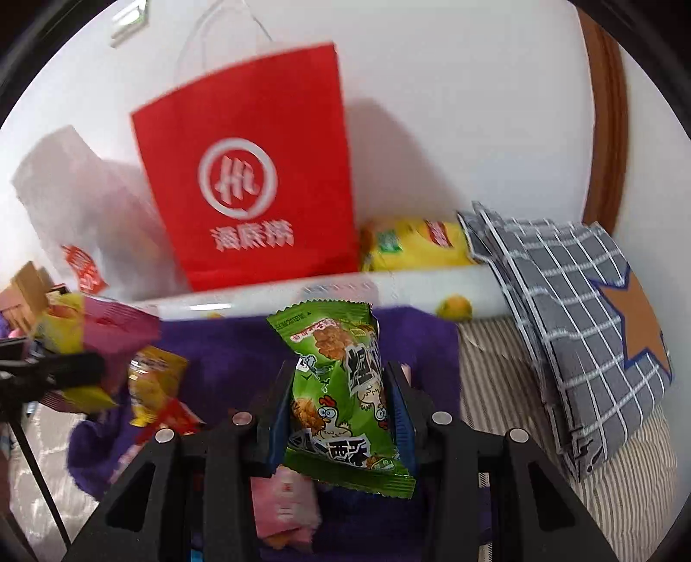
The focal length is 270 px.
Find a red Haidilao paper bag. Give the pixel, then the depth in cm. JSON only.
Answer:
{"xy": [254, 182], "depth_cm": 23.0}

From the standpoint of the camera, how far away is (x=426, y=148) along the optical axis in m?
0.31

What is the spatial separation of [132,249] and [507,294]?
17.73 inches

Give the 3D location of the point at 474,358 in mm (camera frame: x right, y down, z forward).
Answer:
(130, 56, 232)

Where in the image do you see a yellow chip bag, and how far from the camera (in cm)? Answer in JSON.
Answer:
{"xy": [415, 247], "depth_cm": 30.5}

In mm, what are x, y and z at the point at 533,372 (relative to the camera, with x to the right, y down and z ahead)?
(190, 71, 205)

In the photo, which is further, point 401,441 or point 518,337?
point 518,337

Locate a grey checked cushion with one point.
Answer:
[575, 311]

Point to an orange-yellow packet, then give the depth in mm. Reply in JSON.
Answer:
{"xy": [155, 385], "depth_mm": 180}

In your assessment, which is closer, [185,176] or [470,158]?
[185,176]

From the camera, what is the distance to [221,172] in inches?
8.78

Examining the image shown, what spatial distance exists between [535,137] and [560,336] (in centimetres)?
32.9

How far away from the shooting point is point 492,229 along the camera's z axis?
232 mm

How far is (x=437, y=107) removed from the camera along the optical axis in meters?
0.27

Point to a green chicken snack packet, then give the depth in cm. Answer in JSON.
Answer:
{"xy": [340, 398], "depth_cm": 8.2}

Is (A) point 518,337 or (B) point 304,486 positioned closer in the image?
(B) point 304,486

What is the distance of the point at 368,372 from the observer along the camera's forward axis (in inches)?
3.54

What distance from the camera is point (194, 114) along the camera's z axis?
0.587 feet

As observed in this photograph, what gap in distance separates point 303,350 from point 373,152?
0.32 meters

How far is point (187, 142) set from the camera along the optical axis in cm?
19.8

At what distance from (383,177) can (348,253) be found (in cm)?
14.6

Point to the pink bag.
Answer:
(103, 329)

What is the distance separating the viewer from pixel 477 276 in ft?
0.84
